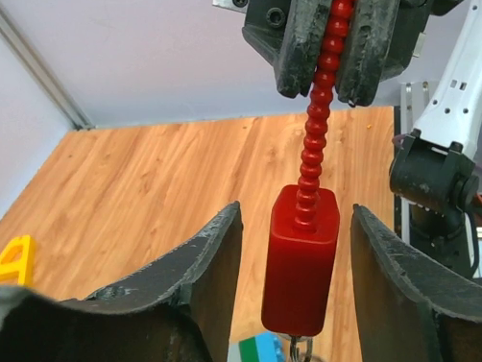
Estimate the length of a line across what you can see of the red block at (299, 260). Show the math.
Real size ~ 1.9 cm
Edge pixels: (267, 256), (332, 265)
Apparent size = sqrt((332 - 267)**2 + (265 - 256)**2) = 66 px
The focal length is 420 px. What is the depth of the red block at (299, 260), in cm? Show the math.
Distance = focal length * real size / apparent size = 420 * 1.9 / 66 = 12.1 cm
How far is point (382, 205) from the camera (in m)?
0.591
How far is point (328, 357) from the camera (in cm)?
46.3
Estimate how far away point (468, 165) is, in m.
0.444
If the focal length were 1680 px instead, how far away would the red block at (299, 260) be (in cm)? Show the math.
Distance = focal length * real size / apparent size = 1680 * 1.9 / 66 = 48.4 cm
